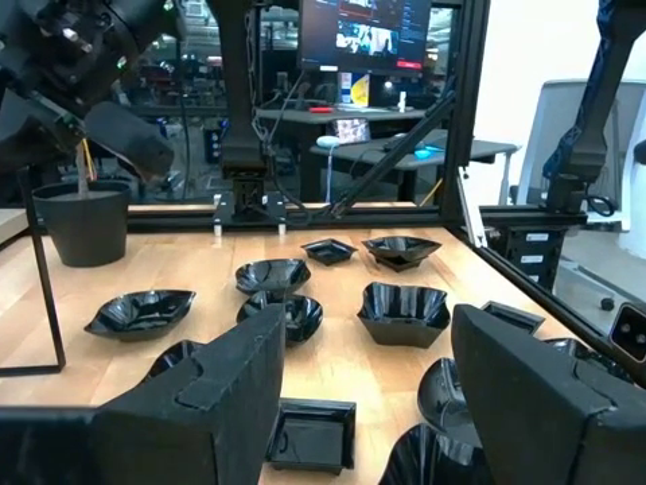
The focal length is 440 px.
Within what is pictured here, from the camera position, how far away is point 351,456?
0.29 meters

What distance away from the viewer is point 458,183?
78.0cm

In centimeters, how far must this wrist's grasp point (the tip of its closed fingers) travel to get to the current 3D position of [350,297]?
43.5

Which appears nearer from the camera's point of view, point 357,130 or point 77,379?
point 77,379

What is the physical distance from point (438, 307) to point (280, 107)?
4.017 ft

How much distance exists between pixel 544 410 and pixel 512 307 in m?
0.45

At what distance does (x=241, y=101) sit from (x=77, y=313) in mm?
374

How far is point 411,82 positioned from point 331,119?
449 millimetres

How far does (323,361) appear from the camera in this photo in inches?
16.26

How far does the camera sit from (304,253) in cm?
67.5

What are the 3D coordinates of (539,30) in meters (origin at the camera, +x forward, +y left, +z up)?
(2.424, -1.220, 1.196)

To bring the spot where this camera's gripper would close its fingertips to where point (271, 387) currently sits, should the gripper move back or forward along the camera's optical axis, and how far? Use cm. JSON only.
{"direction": "back", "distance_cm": 2.2}

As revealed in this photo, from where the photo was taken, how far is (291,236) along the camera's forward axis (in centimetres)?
75.3

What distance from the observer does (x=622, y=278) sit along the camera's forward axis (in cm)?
226.3

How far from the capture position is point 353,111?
1575mm

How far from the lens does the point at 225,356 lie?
0.244 feet

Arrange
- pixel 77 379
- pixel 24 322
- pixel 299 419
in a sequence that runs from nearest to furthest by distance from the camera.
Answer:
pixel 299 419 < pixel 77 379 < pixel 24 322

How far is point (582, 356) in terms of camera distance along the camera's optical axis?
0.39m

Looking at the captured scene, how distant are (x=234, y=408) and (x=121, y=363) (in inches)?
15.25

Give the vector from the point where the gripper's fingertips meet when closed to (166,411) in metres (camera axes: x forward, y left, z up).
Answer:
(-0.053, 0.033, -0.002)

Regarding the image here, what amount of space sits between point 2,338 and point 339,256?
0.41m

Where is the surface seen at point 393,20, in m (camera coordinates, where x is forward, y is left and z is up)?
(1.544, -0.252, 0.787)

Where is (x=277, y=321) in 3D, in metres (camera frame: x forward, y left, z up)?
(0.093, 0.010, -0.017)

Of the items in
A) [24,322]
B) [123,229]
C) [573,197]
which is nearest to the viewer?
[24,322]

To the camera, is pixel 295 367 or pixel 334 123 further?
pixel 334 123

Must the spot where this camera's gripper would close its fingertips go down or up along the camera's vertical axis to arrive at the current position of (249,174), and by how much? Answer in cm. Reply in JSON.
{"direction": "up", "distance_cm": 13.4}

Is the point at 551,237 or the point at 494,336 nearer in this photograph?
the point at 494,336
